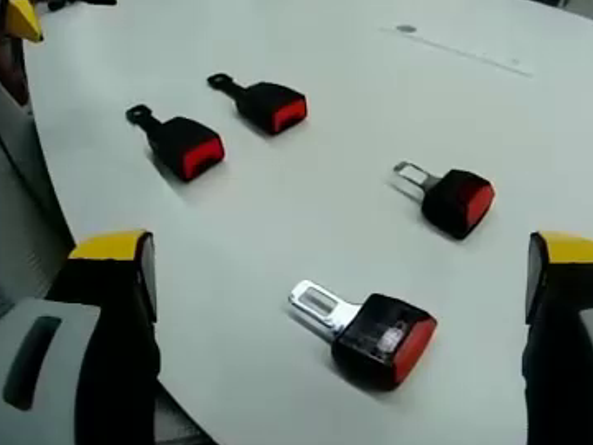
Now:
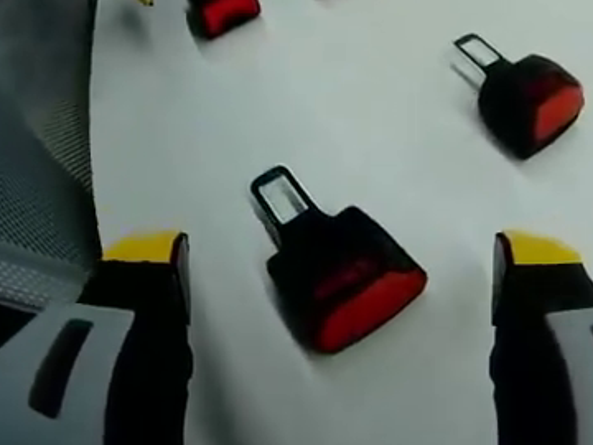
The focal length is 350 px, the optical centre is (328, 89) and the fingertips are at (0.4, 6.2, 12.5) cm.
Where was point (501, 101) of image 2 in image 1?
[438, 205]
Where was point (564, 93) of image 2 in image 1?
[481, 191]
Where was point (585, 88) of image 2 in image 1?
[491, 182]
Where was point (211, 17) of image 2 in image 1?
[187, 164]
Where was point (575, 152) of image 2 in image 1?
[496, 228]
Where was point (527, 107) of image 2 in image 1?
[460, 206]
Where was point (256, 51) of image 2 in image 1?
[228, 192]
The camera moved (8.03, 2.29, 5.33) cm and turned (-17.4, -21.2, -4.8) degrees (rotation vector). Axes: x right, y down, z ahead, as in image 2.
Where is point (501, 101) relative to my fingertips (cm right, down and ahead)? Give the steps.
Match in image 1: (438, 205)
Lens distortion: large, but it mostly cancels out here
With the camera's turn undone = (438, 205) rotated by (17.4, 21.2, 4.8) degrees = (587, 121)
Shift in x = 587 - 501 = 86 px
Pixels from centre = 587 - 328 = 259 px
Depth = (focal length * move right - pixels from centre * move ahead) / shift = (350 * 8.03 - 259 * 5.33) / 86 = (2810.5 - 1380.47) / 86 = 1430.03 / 86 = 16.6 cm
Right of the camera: about 9.0 cm
Down from the camera: about 0.6 cm
From the fingertips = (right, down, depth) - fingertips = (9.0, 0.6, 16.6) - (0.4, 6.2, 12.5) = (8.6, -5.6, 4.1) cm
Between the fingers? no
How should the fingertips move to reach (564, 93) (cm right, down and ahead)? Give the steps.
Match in image 1: (481, 191)
Lens distortion: too large to triangulate
Depth by eye: about 15.2 cm
Right of the camera: about 12.3 cm
Down from the camera: about 0.2 cm
From the fingertips = (right, down, depth) - fingertips = (12.3, 0.2, 15.2) - (0.4, 6.2, 12.5) = (11.9, -6.0, 2.7) cm
Between the fingers? no
